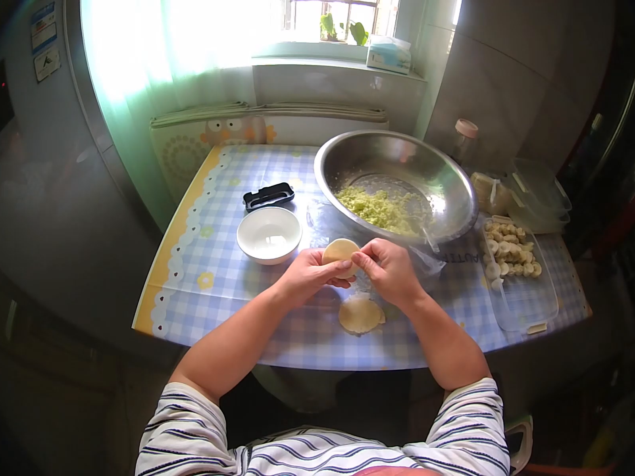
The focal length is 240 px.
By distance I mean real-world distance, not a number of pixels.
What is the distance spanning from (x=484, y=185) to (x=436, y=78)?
12.48 inches

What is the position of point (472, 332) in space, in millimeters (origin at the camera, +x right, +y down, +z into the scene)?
(290, 182, 367)

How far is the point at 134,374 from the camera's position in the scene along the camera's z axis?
688 mm

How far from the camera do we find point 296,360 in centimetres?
34.1

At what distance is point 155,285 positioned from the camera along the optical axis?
0.389 m

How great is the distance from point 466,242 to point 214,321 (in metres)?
0.548

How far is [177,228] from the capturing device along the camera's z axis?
0.474 metres

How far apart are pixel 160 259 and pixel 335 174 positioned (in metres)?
0.433

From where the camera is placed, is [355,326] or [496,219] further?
[496,219]

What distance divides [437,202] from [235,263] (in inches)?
18.63

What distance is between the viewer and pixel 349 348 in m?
0.354

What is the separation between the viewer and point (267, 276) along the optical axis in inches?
16.78

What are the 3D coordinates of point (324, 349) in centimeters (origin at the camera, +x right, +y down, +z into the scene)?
(1.0, 17.4, 35.3)

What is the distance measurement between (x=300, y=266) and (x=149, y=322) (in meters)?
0.304

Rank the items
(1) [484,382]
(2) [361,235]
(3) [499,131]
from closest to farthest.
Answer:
(1) [484,382], (2) [361,235], (3) [499,131]

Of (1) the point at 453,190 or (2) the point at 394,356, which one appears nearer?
(2) the point at 394,356

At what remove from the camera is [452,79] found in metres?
0.467

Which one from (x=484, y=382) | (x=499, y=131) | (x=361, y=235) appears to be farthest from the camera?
(x=499, y=131)

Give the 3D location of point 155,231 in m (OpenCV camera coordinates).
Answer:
(-0.532, -0.017, 0.669)

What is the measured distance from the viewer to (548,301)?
39.0cm

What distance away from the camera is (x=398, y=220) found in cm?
47.4

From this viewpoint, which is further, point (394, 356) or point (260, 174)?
point (260, 174)

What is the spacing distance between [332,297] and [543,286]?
1.822 feet
